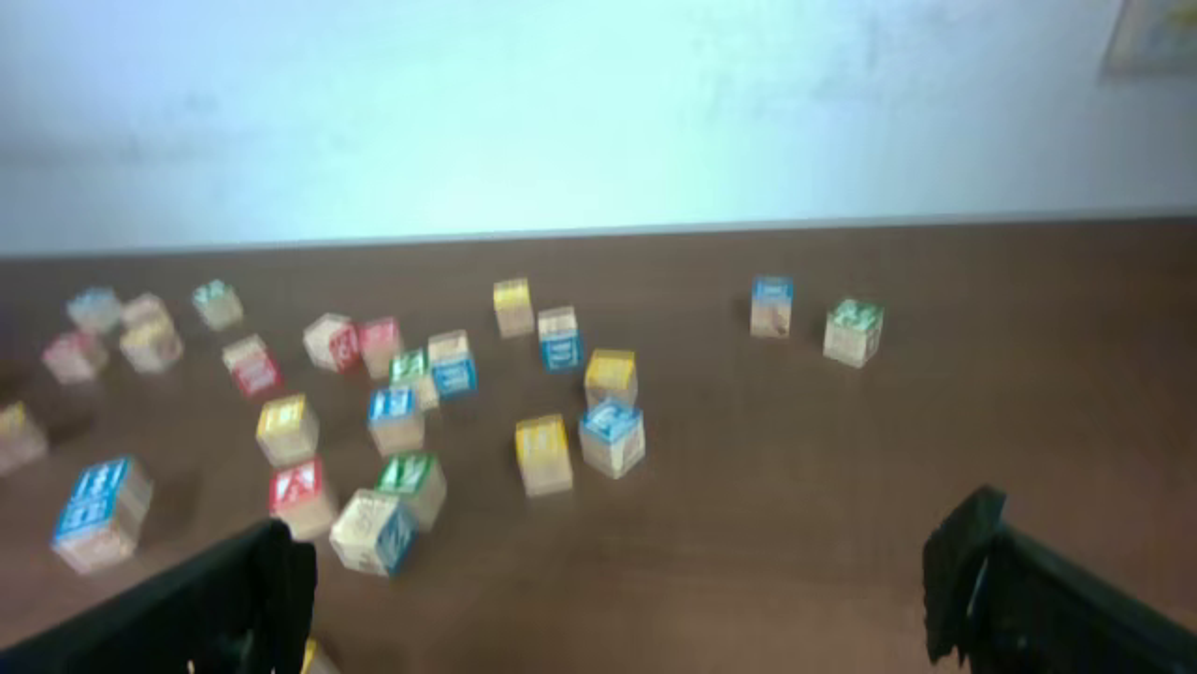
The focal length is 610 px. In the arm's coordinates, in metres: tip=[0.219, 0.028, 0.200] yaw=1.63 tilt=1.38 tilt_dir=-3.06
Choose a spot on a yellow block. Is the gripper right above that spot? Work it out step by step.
Yellow block: at (612, 364)
Where the gripper would land: below the image
Gap right in the image ~ -0.012 m
Gap up in the image ~ 0.294 m
Image right, in the arm's axes = (cos(yaw), sin(yaw)) = (cos(1.63), sin(1.63)) = (-0.059, 0.998)
Image up, in the arm's axes = (-sin(yaw), cos(yaw)) = (-0.998, -0.059)
Move = gap right * image right + gap up * image up = -0.012 * (-0.059, 0.998) + 0.294 * (-0.998, -0.059) = (-0.293, -0.029) m
Goal = tip + move = (0.219, 0.028) + (-0.293, -0.029) = (-0.074, -0.001) m
Distance to move = sqrt((-0.293)**2 + (-0.029)**2) = 0.294 m
Lined up (within 0.02 m)? 0.294 >= 0.02, so no
